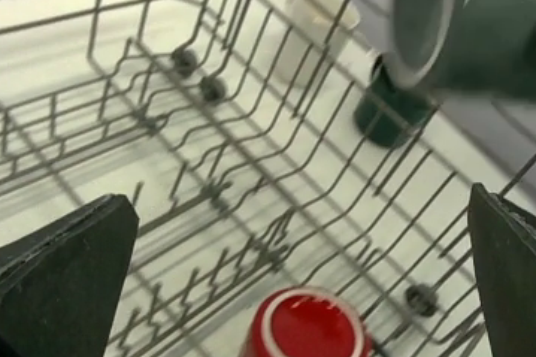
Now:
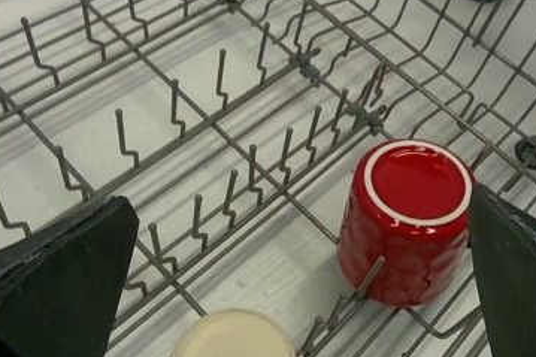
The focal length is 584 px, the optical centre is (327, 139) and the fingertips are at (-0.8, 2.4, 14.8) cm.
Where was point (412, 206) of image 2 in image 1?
[305, 356]
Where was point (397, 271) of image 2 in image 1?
out of view
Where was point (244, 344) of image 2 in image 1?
out of view
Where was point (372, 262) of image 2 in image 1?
out of view
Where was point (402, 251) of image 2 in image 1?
out of view
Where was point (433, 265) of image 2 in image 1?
out of view
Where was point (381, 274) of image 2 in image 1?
out of view
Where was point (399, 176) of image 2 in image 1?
[295, 325]
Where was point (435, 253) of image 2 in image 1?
out of view
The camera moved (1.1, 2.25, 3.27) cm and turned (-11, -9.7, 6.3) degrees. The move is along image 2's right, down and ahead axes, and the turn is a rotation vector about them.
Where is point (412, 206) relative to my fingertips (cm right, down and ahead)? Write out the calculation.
Same point in image 1: (305, 356)
Lens distortion: small
With the camera's turn undone = (305, 356) rotated by (11, 9.7, -6.3) degrees = (420, 233)
Disparity in y = 233 - 206 = 27 px
Pixels from centre = 233 - 139 = 94 px
Depth = (focal length * move down - pixels from centre * move ahead) / disparity = (584 * 2.25 - 94 * 3.27) / 27 = (1314 - 307.38) / 27 = 1006.62 / 27 = 37.3 cm
Right of the camera = (x - centre x) * depth / focal length = (412 - 327) * 37.3 / 584 = 5.4 cm
Down from the camera = (y - centre y) * depth / focal length = (206 - 139) * 37.3 / 584 = 4.3 cm
From the fingertips = (right, down, depth) - fingertips = (5.4, 4.3, 37.3) - (-0.8, 2.4, 14.8) = (6.2, 1.9, 22.5) cm
Between the fingers? no
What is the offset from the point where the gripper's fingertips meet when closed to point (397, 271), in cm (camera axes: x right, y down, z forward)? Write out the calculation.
Same point in image 1: out of view, so can't triangulate
Estimated depth ≈ 37.8 cm
Right of the camera = (x - centre x) * depth / focal length = (397 - 327) * 37.8 / 584 = 4.5 cm
Down from the camera = (y - centre y) * depth / focal length = (271 - 139) * 37.8 / 584 = 8.5 cm
From the fingertips = (right, down, depth) - fingertips = (4.5, 8.5, 37.8) - (-0.8, 2.4, 14.8) = (5.3, 6.1, 23.0) cm
Between the fingers? no
